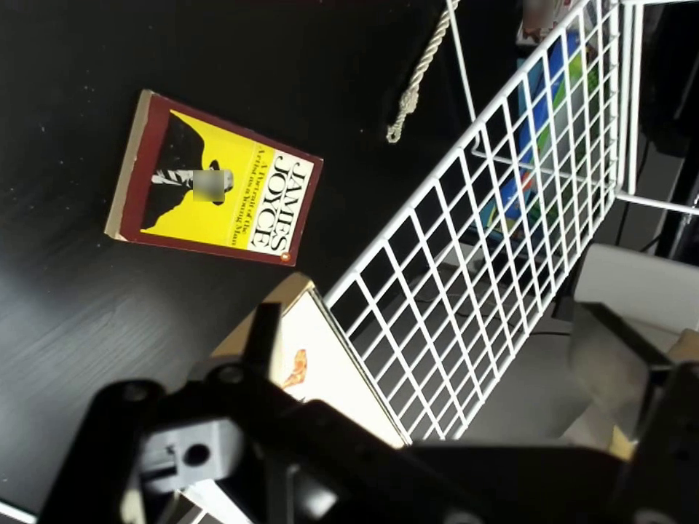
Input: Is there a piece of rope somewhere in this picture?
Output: Yes, a pale twisted rope is visible near the top.
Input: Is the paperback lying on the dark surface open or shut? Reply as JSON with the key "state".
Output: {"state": "shut"}
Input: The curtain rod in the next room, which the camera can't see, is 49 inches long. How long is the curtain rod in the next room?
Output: The curtain rod in the next room is 49 inches long.
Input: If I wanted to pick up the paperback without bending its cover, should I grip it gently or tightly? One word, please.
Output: Gently
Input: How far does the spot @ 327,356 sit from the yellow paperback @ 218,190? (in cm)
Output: Approximately 20.7 centimetres
